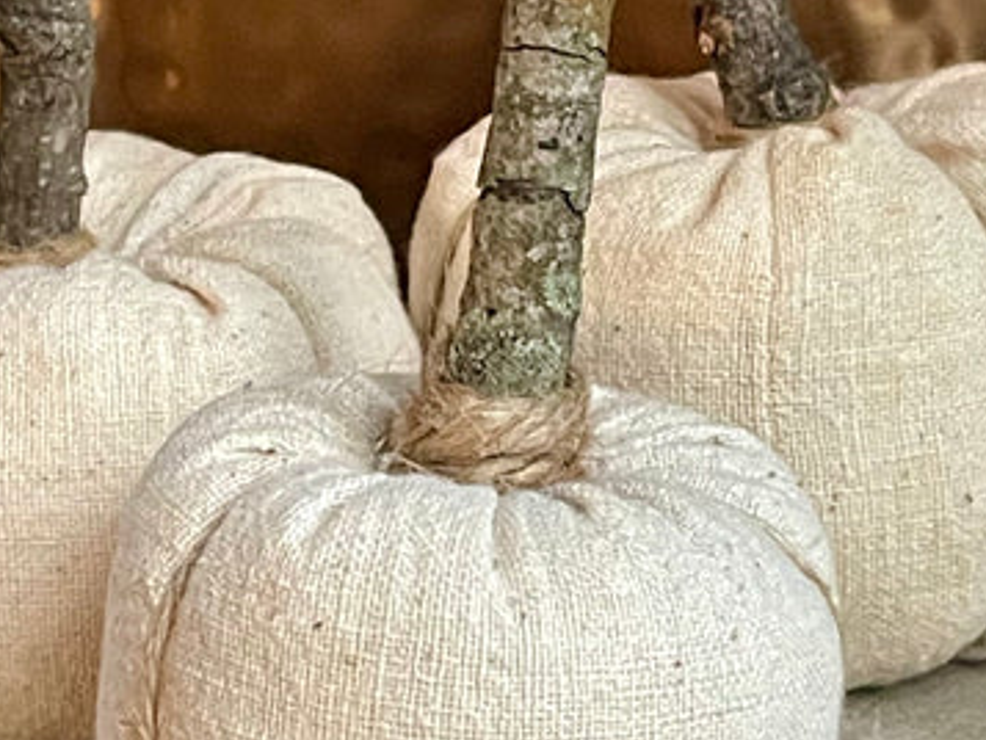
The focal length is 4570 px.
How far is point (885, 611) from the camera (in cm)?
61.5
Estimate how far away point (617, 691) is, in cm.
52.0
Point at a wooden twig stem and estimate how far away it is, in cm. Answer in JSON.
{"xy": [523, 241], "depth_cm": 55.3}
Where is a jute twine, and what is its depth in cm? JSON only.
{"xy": [493, 434], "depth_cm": 54.8}
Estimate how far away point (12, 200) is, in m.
0.624
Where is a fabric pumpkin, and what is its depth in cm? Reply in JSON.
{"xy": [476, 644], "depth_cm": 51.9}
